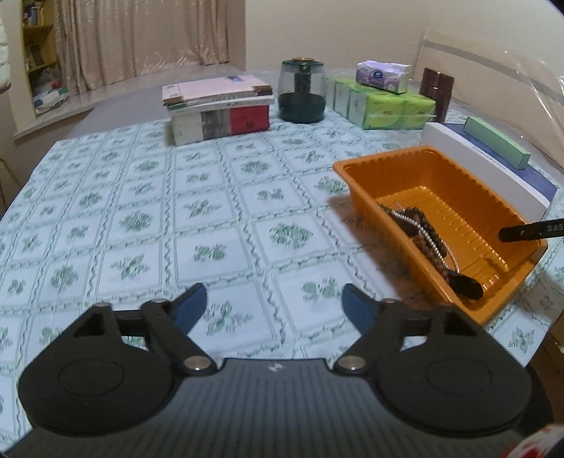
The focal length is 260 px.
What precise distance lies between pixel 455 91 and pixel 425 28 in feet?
1.815

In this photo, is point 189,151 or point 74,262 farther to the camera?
point 189,151

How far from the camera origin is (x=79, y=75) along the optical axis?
1.324 meters

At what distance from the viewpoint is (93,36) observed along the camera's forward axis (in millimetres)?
1206

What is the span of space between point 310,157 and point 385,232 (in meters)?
0.227

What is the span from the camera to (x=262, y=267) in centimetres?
27.8

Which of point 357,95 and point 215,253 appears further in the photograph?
point 357,95

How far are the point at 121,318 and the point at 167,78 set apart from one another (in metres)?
1.749

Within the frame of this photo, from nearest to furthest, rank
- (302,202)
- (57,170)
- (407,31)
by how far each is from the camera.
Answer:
(302,202) < (57,170) < (407,31)

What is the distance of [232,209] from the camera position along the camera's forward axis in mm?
351

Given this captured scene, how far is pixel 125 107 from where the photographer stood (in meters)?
0.773

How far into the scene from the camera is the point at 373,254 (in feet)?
0.955

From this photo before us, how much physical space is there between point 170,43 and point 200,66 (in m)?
0.332

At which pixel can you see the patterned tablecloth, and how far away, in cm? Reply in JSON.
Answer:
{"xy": [176, 218], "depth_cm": 33.2}

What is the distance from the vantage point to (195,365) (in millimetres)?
58

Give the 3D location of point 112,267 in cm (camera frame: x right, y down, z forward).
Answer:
(-19.2, 5.1, 26.4)

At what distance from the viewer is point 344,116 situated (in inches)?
25.71

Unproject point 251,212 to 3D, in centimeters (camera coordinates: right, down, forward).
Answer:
(-3.2, -1.5, 34.6)
